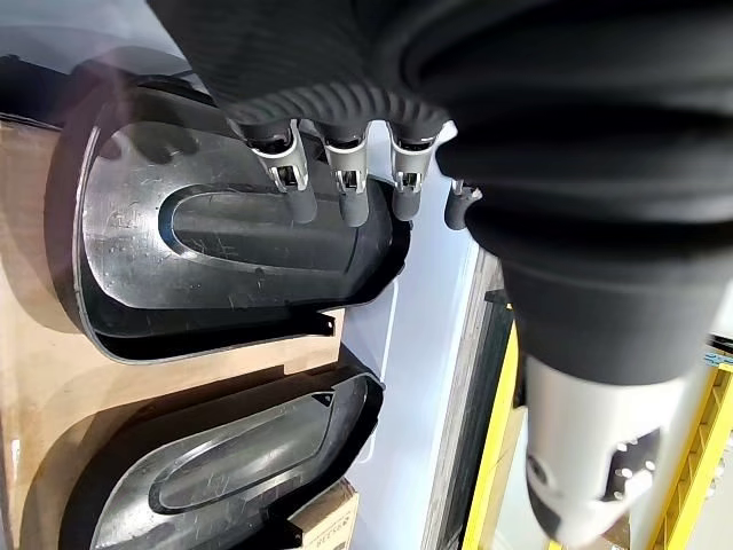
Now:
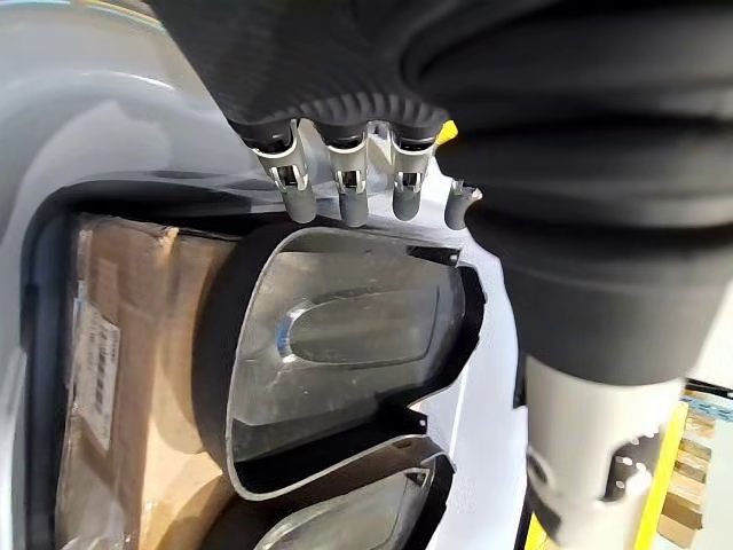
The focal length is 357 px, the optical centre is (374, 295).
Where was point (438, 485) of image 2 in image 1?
[370, 402]
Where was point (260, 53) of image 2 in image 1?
on the gripper
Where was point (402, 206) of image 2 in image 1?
on the gripper
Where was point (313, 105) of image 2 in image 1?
on the gripper
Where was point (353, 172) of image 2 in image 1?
on the gripper
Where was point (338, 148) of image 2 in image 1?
on the gripper
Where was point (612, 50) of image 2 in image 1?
on the gripper
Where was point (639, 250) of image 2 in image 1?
on the gripper
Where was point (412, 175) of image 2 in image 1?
on the gripper
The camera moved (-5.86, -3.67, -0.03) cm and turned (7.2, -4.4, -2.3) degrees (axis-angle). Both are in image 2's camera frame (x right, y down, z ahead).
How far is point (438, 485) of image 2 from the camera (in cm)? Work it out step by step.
Same point in image 1: (370, 402)
Lens distortion: small
Corrected for the turn = (370, 402) rotated by (-7.2, 4.4, 2.3) degrees = (393, 454)
Shift in x = 393 − 438 = -45 px
Pixels from centre = 393 − 374 = 19 px
Depth = (focal length × move right − pixels from centre × move ahead) / shift = (357 × (-5.86) − 19 × (-0.03)) / (-45) = (-2092.02 − (-0.57)) / (-45) = -2091.45 / (-45) = 46.5 cm
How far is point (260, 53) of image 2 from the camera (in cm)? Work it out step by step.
Same point in image 1: it moves with the camera, so can't triangulate
Depth ≈ 6.8 cm
